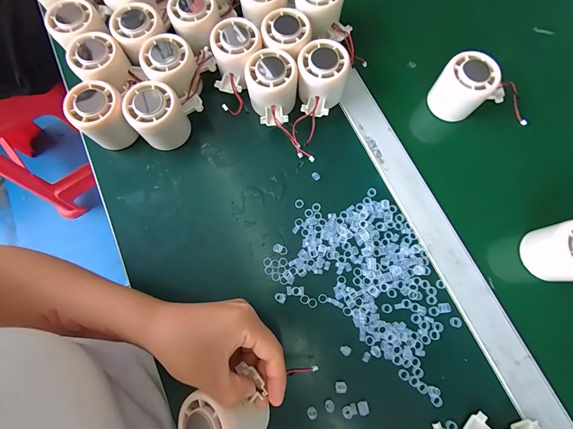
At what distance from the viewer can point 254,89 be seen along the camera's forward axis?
1.027 ft

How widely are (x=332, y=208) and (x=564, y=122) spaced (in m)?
0.434

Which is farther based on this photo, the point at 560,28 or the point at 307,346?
the point at 560,28

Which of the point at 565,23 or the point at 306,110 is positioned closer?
the point at 306,110

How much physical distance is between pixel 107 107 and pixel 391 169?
309mm

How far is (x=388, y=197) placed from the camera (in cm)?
33.0

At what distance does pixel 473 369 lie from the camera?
0.951 feet

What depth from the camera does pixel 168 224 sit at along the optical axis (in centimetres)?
32.6

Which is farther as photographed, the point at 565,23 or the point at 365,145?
the point at 565,23

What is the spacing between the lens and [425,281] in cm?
30.9

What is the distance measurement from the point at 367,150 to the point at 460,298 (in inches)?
7.39

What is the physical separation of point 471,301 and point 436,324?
4.5 cm

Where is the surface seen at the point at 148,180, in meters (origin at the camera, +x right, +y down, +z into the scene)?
(-0.157, -0.038, 0.337)

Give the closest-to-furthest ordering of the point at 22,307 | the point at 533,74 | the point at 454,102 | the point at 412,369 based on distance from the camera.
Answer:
the point at 22,307, the point at 412,369, the point at 454,102, the point at 533,74

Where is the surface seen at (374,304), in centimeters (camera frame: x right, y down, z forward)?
(8.9, 9.1, 30.2)

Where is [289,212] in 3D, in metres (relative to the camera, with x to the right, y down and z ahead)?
(0.003, -0.002, 0.328)

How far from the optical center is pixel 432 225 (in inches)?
12.79

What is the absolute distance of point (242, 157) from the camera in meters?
0.350

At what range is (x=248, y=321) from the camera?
0.751 feet

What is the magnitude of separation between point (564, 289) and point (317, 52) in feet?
1.510

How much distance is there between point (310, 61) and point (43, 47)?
0.547 metres

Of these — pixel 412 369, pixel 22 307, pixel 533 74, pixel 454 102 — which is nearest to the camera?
pixel 22 307

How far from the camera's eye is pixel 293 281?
30.9 centimetres
